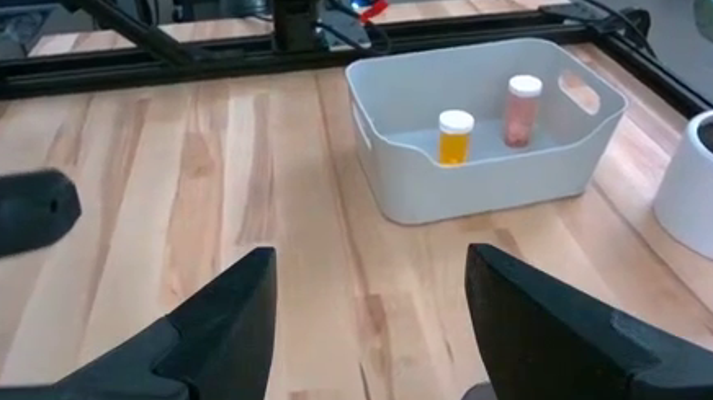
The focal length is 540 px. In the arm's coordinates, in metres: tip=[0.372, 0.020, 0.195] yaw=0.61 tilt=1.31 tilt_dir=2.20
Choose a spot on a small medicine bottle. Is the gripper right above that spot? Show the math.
Small medicine bottle: at (457, 120)
Spot straight below the gripper: below the image
Error right in the image ~ 0.080 m
Error up in the image ~ 0.289 m
Image right, in the arm's axes = (cos(yaw), sin(yaw)) = (cos(0.61), sin(0.61)) = (0.820, 0.573)
Image up, in the arm's axes = (-sin(yaw), cos(yaw)) = (-0.573, 0.820)
Move = error right * image right + error up * image up = 0.080 * (0.820, 0.573) + 0.289 * (-0.573, 0.820) = (-0.100, 0.283) m
Target = tip + move = (0.372, 0.020) + (-0.100, 0.283) = (0.272, 0.303) m
Length of the move = sqrt((-0.100)**2 + 0.283**2) = 0.300 m
Lined up (within 0.02 m)? 0.300 >= 0.02, so no
